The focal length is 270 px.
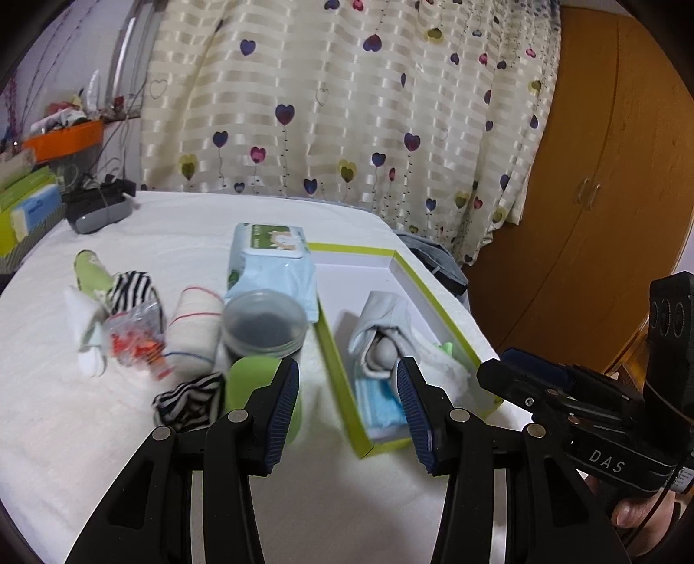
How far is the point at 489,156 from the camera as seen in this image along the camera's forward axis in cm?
79.4

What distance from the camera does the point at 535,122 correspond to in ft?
2.14

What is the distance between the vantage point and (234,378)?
0.15 metres

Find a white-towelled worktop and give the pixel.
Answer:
(130, 434)

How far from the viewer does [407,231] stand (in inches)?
39.58

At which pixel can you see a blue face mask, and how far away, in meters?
[377,403], 0.199 meters

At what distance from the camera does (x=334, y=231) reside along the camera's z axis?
1.643 ft

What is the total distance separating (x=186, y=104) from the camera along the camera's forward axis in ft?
1.50

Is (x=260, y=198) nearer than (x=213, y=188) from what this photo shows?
Yes

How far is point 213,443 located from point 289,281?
0.20m

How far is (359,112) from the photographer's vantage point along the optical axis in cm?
64.5

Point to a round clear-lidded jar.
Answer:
(264,321)

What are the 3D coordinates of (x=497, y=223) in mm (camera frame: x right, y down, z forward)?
(598, -283, 911)

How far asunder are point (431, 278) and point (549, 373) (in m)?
0.32

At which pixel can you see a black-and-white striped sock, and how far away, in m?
[190, 401], 0.154 m

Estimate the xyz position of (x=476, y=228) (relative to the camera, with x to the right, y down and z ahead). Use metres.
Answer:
(0.517, -0.263, 0.950)

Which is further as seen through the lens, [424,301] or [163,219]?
[163,219]

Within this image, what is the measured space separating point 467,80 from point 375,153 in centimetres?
44.8

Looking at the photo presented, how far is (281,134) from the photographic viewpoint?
2.151ft

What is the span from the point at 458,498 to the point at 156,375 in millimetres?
231

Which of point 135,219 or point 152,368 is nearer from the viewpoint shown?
point 152,368
